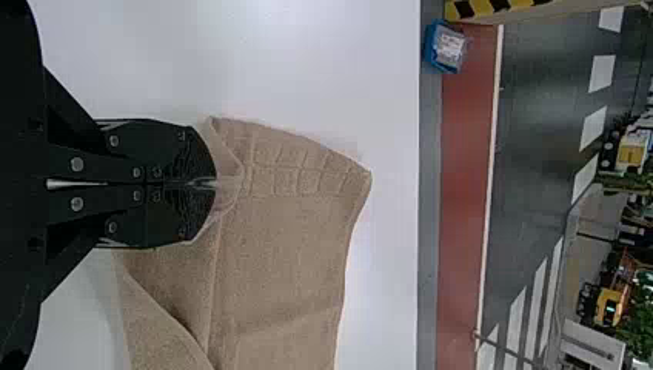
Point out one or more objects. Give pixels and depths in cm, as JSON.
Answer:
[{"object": "towel", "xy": [285, 255], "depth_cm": 37.6}]

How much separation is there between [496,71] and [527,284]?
3.18 metres

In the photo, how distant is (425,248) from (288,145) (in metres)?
2.12

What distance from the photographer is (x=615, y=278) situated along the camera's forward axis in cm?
847.4

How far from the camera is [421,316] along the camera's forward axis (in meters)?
2.40

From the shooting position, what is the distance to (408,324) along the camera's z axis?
596mm

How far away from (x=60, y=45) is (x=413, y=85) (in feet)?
1.33

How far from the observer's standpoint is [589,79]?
197.38 inches

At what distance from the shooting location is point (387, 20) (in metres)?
0.42

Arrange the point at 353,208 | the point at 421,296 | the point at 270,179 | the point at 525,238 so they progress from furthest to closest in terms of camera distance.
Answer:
1. the point at 525,238
2. the point at 421,296
3. the point at 353,208
4. the point at 270,179

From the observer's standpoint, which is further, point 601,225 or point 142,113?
point 601,225

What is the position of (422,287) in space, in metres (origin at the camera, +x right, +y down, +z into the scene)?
(0.679, 0.734, 2.350)

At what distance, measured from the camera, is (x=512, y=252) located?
12.126ft

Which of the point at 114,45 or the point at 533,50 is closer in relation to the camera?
the point at 114,45

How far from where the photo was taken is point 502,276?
143.01 inches

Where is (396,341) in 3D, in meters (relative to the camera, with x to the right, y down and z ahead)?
(0.121, 0.274, 0.576)

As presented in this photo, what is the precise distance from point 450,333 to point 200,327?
3.04 meters

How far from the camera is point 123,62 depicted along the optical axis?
0.24 meters
